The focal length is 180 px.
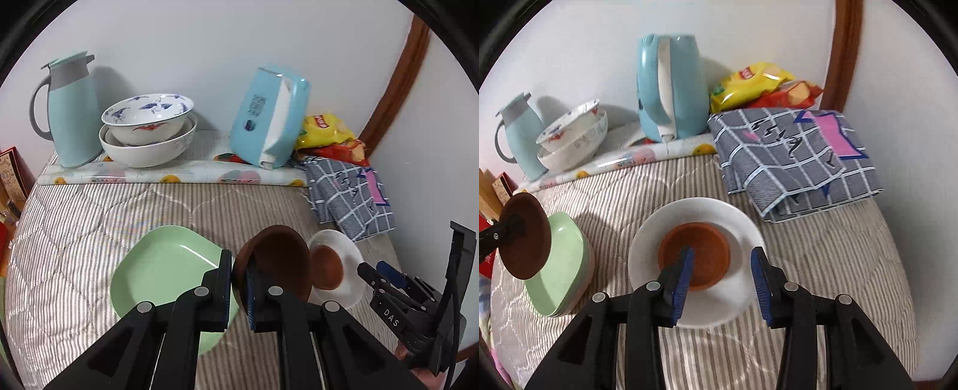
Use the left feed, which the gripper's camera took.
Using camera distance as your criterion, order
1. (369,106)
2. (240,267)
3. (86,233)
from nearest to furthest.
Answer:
(240,267) < (86,233) < (369,106)

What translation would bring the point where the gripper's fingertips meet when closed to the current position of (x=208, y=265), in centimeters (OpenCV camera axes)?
(-3.6, 3.8, 9.4)

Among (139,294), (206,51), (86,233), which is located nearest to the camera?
(139,294)

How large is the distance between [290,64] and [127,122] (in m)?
0.396

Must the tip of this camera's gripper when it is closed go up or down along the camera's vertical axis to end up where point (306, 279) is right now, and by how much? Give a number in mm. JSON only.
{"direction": "down", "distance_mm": 20}

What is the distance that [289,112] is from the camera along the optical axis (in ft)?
0.786

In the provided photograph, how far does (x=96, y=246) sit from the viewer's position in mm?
212

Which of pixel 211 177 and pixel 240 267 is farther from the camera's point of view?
pixel 211 177

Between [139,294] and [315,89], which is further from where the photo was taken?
[315,89]

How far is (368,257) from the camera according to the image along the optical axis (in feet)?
1.026

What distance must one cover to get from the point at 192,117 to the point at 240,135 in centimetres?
10.3

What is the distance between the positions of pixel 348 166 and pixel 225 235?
1.007 ft

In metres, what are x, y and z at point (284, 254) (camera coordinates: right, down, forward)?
(0.036, 0.034, 0.132)

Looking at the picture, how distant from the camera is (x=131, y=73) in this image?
0.274m

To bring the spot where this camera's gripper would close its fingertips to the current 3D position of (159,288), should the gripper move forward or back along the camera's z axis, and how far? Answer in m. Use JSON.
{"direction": "forward", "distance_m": 0.067}

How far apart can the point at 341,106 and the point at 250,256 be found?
22.10 inches

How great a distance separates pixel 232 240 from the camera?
0.274 meters

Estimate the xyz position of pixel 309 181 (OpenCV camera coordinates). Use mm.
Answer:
(145, -55, 349)

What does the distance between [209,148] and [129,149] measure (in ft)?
0.636

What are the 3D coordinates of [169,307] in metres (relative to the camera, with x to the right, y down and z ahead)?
(-0.031, 0.044, 0.071)

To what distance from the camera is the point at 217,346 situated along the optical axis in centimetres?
18.0

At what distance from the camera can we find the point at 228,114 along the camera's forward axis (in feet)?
1.369

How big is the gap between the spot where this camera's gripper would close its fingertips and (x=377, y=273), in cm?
16.3

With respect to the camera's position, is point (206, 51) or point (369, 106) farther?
point (369, 106)

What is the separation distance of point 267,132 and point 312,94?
24.3 centimetres

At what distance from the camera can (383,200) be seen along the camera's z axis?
371 mm

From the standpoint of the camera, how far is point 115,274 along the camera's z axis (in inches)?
6.67
